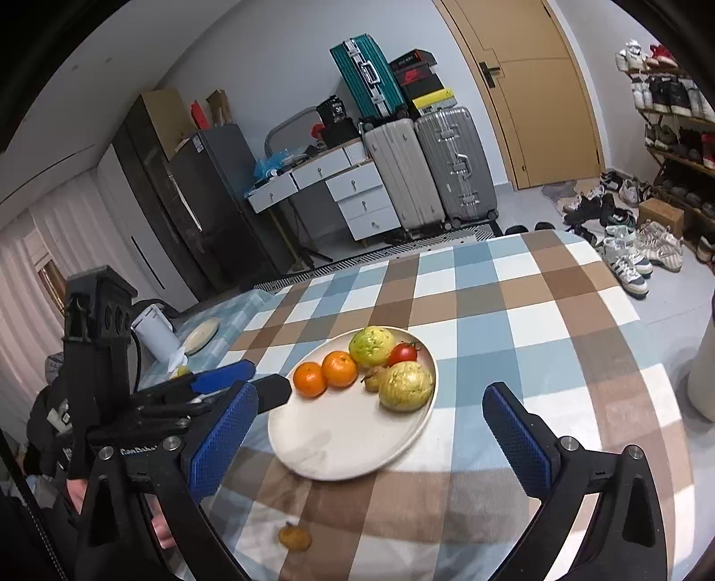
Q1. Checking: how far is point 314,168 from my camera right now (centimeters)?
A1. 164.4

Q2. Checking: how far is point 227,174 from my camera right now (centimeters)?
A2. 177.2

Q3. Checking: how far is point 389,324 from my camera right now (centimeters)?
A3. 39.1

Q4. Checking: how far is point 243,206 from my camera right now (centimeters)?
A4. 190.6

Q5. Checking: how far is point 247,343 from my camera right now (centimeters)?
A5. 52.1

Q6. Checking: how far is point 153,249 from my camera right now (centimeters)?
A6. 245.6

